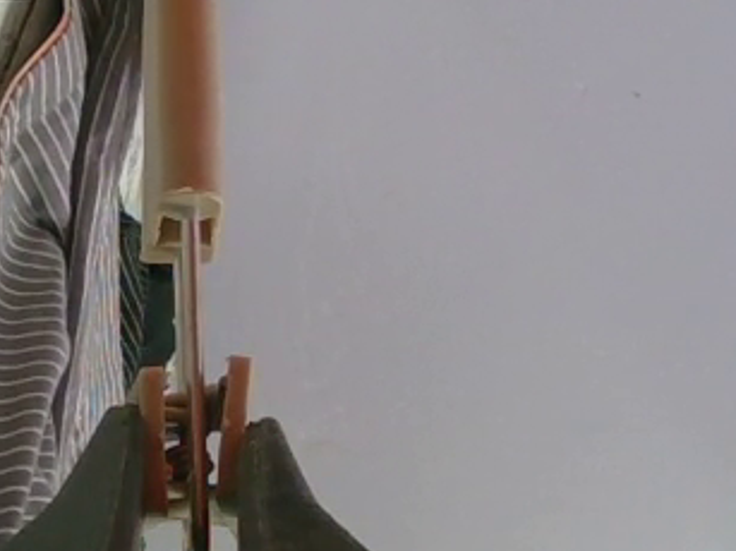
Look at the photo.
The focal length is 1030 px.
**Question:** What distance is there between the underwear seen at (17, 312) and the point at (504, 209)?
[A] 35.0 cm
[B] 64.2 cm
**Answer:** B

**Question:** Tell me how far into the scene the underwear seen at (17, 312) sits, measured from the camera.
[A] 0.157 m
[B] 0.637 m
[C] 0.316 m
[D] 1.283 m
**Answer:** C

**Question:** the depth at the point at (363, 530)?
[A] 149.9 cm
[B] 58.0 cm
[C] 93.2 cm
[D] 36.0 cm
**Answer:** C

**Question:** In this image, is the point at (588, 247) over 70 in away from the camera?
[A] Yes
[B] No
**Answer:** B

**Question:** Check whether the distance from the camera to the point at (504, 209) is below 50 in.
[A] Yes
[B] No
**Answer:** A

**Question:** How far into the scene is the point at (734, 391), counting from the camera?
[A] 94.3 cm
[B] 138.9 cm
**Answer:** A

